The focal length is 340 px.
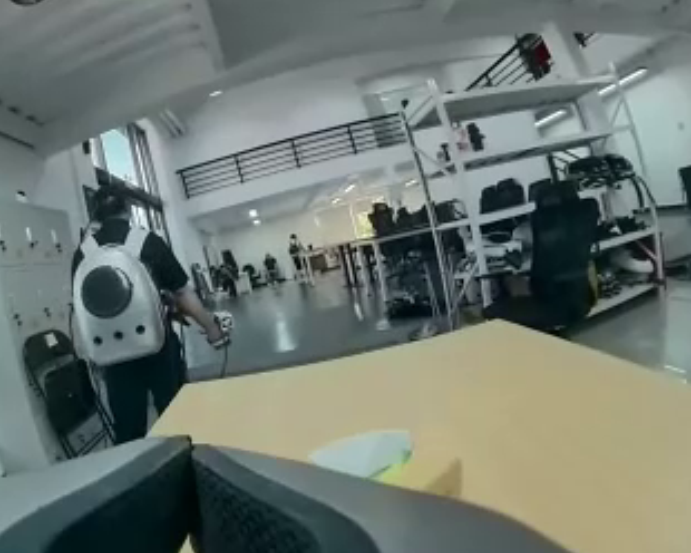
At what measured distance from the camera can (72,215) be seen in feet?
8.295

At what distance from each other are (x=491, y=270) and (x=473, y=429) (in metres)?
1.961

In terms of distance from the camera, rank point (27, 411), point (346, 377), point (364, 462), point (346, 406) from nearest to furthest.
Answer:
point (364, 462) < point (346, 406) < point (346, 377) < point (27, 411)

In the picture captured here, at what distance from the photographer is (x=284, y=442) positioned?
593 mm

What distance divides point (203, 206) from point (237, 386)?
4.259 metres

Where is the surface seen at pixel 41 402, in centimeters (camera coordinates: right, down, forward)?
(-161.0, 74.7, 127.5)

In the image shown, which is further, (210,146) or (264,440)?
(210,146)

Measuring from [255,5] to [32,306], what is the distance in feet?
8.313

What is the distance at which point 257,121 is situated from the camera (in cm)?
472.8

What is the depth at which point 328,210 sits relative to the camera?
523.5cm

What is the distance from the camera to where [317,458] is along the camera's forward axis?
0.355 metres

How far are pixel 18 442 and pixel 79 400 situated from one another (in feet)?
1.498

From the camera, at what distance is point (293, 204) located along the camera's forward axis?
5.121m

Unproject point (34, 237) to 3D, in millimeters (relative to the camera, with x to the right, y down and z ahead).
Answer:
(-1884, -266, 1478)

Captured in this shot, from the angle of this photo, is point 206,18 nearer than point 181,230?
Yes

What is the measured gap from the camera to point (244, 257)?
5.036 meters

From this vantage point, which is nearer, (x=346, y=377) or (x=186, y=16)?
(x=346, y=377)

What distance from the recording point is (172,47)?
2016 mm

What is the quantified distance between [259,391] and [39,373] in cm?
150.9

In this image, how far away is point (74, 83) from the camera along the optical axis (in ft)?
5.945

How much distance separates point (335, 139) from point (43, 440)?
503.4 cm

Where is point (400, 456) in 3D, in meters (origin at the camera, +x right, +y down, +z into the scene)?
(0.071, 0.194, 0.370)

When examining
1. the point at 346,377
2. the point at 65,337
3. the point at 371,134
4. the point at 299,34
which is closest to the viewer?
the point at 346,377
